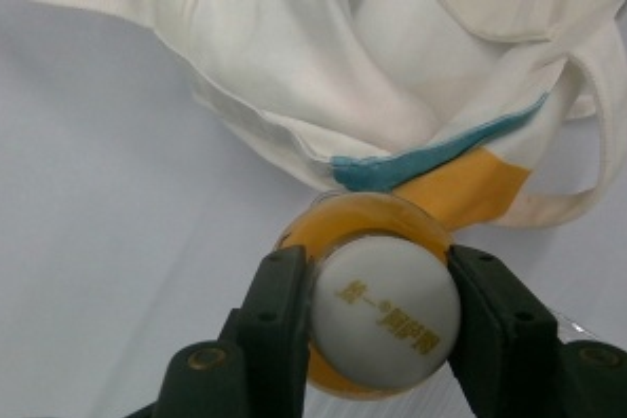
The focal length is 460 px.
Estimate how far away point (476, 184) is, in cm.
19.0
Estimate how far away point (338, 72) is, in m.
0.199
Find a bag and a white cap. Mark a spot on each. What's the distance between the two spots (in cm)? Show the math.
Bag: pixel (406, 98), depth ≈ 20.4 cm
White cap: pixel (385, 292), depth ≈ 9.0 cm
Difference across the image ≈ 8.0 cm
Depth difference = 20.4 - 9.0 = 11.4 cm
Distance = √(difference across the image² + depth difference²) = √(8.0² + 11.4²) = 13.9 cm
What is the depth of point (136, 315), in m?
0.267
